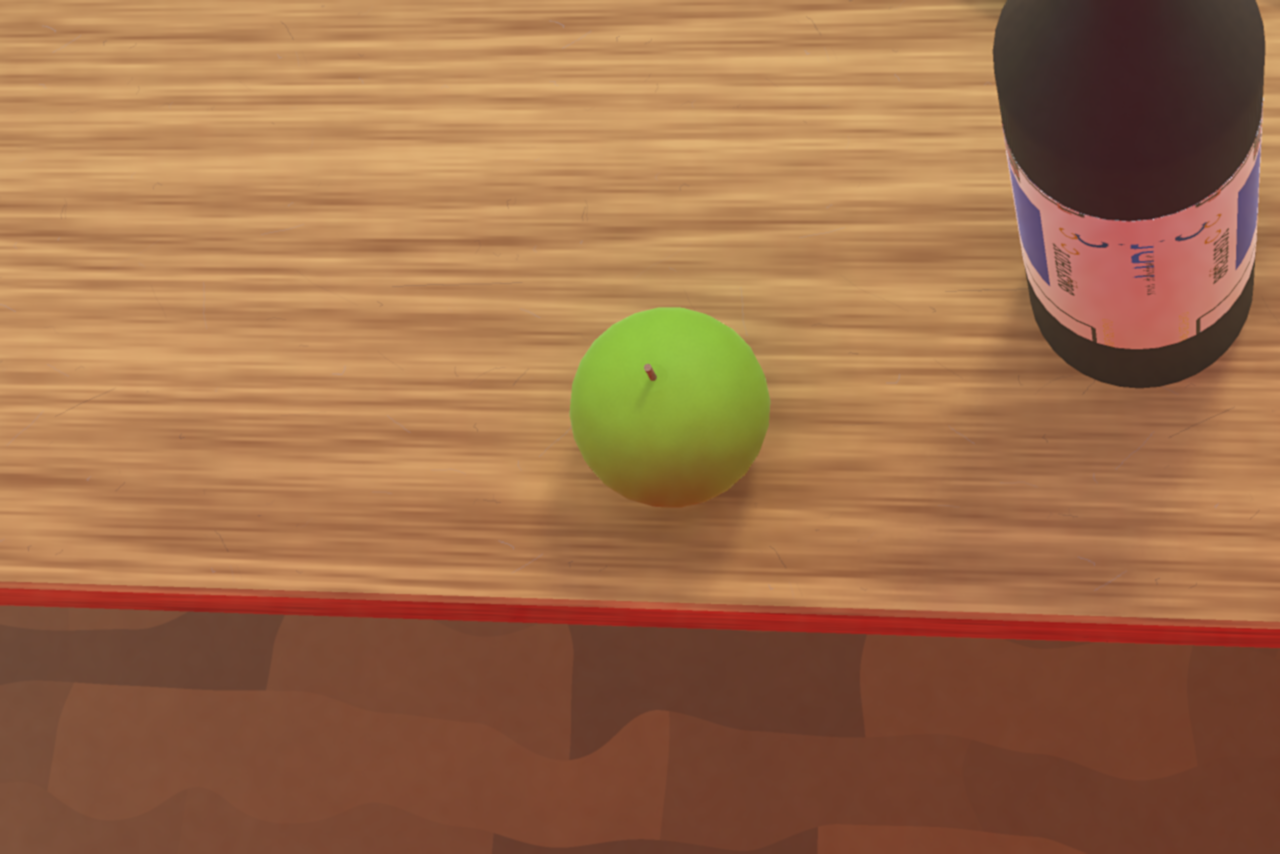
[request] Which is nearer to the camera, would you say: point 1123,40 or point 547,121? Reply in plain English.
[reply] Closer: point 1123,40
[request] Which is nearer to the camera, would you say: point 1209,258 or point 854,116? Reply in plain English.
[reply] Closer: point 1209,258
[request] Which is nearer to the camera, would you say: point 1045,253 or point 373,155? Reply in plain English.
[reply] Closer: point 1045,253
[request] Distance, point 612,483 to point 854,116? Reply in plain English.
[reply] It comes to 6.6 in.
[request] What's the camera's distance to point 612,483? Reply in plain English.
[reply] The depth is 37.4 in.
